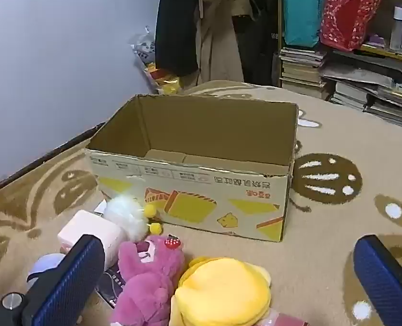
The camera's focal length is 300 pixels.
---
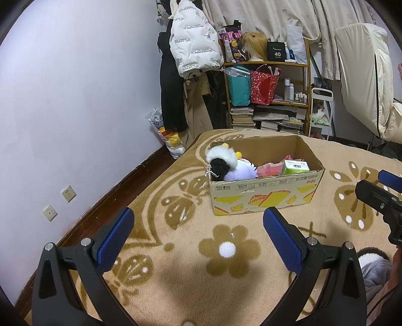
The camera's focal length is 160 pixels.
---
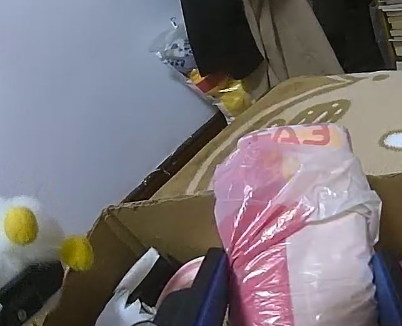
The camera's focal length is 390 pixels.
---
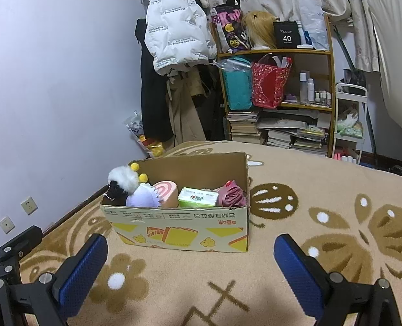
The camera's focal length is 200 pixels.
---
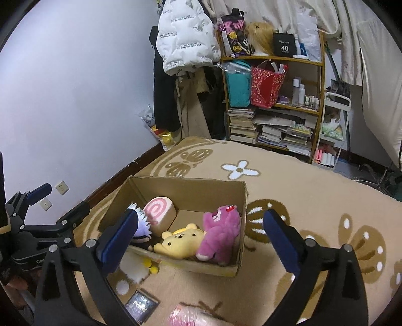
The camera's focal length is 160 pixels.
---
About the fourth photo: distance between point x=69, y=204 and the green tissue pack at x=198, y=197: 46 in
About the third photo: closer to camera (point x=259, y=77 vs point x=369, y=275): point x=369, y=275
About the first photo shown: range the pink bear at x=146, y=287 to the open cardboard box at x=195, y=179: 5 in
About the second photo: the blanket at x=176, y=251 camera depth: 11 in
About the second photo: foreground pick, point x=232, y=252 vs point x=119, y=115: point x=232, y=252
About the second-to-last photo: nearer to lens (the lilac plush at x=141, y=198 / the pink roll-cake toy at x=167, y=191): the lilac plush
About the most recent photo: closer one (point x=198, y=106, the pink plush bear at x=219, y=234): the pink plush bear at x=219, y=234
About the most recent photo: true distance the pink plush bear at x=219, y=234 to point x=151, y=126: 43 in
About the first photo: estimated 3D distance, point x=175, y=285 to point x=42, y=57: 45 in
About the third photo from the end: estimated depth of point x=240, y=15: 40 in
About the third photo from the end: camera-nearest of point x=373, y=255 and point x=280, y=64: point x=373, y=255
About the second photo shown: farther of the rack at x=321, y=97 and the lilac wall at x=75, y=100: the rack
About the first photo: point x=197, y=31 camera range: 47 in
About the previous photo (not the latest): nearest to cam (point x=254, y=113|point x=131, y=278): point x=131, y=278
